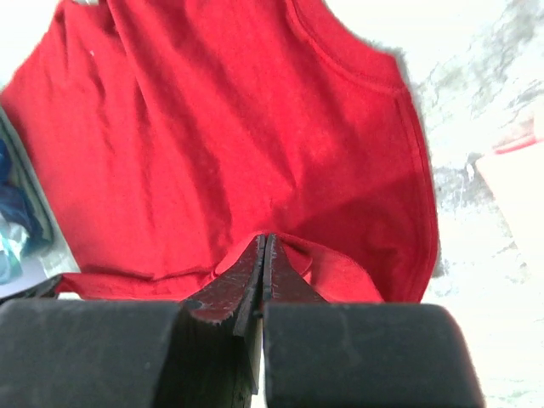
Q1. Determine whether the spot at (480, 96) or the spot at (149, 223) is closer to the camera. Tell me briefly.
A1. That would be the spot at (480, 96).

Q2. What's the spatial distance between the spot at (429, 41) and the spot at (480, 96)? No need to be exact. Tell me briefly.
A2. Just about 4 centimeters.

Q3. Where along the depth axis is the spot at (337, 120), counting from the camera? No need to be exact. Tell me briefly.
A3. Roughly 24 centimeters.

Q4. How far does the spot at (432, 177) lie from the point of view of this shot? No need to be exact. Tell me briefly.
A4. Estimated at 22 centimeters.

Q5. distance the spot at (432, 177) and the spot at (109, 197)
No need to be exact. Tell me briefly.
A5. roughly 42 centimeters

Q6. Compute the depth of the spot at (457, 50) in camera coordinates. No need to be exact. Tell me briefly.
A6. Around 19 centimeters.

Q7. ok so the spot at (429, 41) and the spot at (109, 197), which one is further away from the camera in this shot
Tell me briefly.
A7. Farther: the spot at (109, 197)

Q8. Please compute the straight-line distance between the spot at (337, 120) and the spot at (149, 223). No need to be exact. Tell me briefly.
A8. It comes to 29 centimeters.

